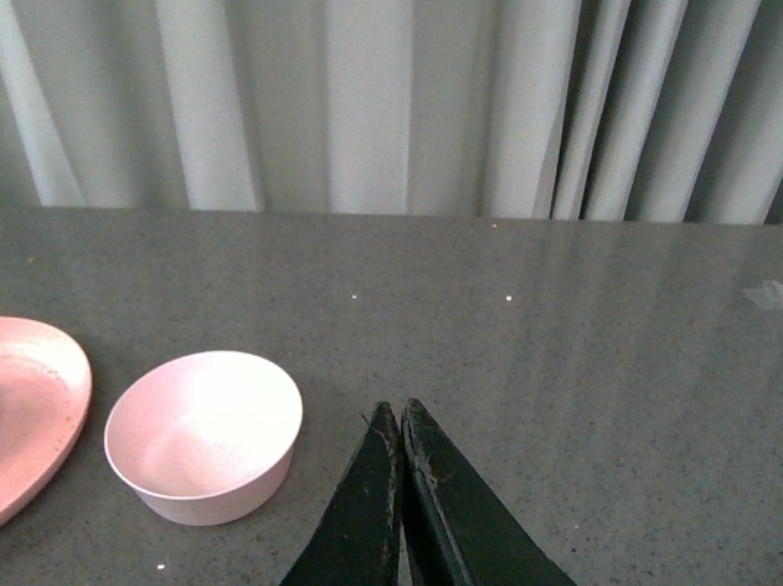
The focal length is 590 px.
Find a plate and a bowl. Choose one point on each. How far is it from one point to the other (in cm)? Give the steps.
Plate: pixel (25, 367), depth ≈ 46.6 cm
Bowl: pixel (199, 436), depth ≈ 40.8 cm
Offset across the image ≈ 16.0 cm
Depth offset = 46.6 − 40.8 = 5.8 cm
Distance = √(offset across the image² + depth offset²) = √(16.0² + 5.8²) = 17.0 cm
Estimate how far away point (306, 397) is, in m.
0.445
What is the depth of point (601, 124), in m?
0.629
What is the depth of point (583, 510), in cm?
35.9
